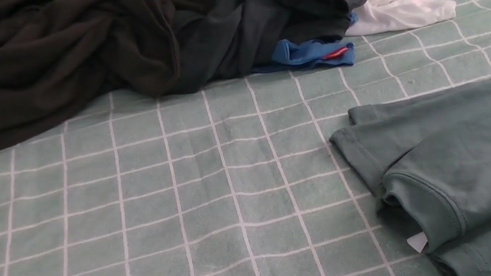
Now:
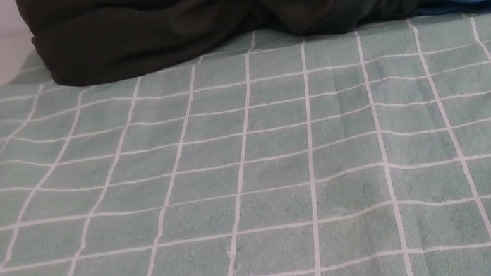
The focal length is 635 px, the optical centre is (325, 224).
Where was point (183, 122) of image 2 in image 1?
[63, 193]
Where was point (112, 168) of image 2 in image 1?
[8, 245]
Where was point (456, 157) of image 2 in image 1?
[294, 212]
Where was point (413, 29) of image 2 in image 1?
[250, 90]
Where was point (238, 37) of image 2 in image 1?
[97, 99]
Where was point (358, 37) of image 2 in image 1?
[205, 98]
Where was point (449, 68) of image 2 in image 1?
[282, 128]
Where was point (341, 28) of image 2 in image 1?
[190, 90]
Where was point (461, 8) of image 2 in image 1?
[288, 67]
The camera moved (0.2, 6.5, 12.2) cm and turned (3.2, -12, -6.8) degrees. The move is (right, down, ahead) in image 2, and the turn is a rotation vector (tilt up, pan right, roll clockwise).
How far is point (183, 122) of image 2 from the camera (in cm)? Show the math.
Match in image 1: (63, 193)
Lens distortion: small
Without the rotation = (63, 193) rotated by (-3.2, 12, 6.8) degrees = (211, 208)
Disparity in y = 208 - 122 = 86 px
Pixels from centre = 208 - 224 = -16 px
Depth = (focal length · move down - pixels from centre · move ahead) / disparity = (635 · 6.5 - (-16) · 12.2) / 86 = (4127.5 - (-195.2)) / 86 = 4322.7 / 86 = 50.3 cm
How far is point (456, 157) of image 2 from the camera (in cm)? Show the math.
Match in image 1: (294, 212)
Lens distortion: small
Without the rotation = (294, 212) rotated by (-3.2, 12, 6.8) degrees = (427, 252)
Disparity in y = 252 - 157 = 95 px
Pixels from centre = 252 - 224 = 28 px
Depth = (focal length · move down - pixels from centre · move ahead) / disparity = (635 · 6.5 - 28 · 12.2) / 95 = (4127.5 - 341.6) / 95 = 3785.9 / 95 = 39.9 cm
